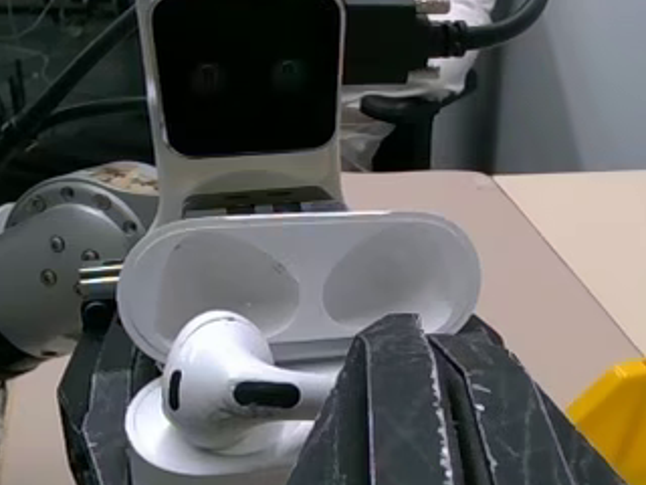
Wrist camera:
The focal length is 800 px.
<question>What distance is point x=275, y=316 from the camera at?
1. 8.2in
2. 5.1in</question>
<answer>2</answer>
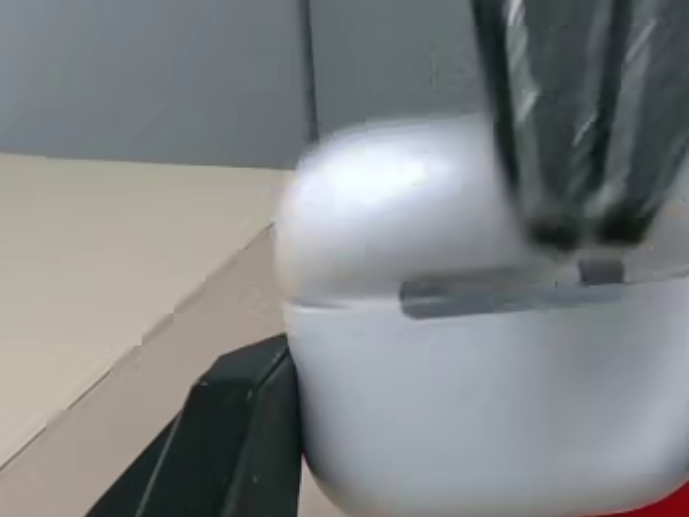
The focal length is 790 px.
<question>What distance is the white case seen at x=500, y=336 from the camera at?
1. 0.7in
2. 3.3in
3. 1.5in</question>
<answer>2</answer>
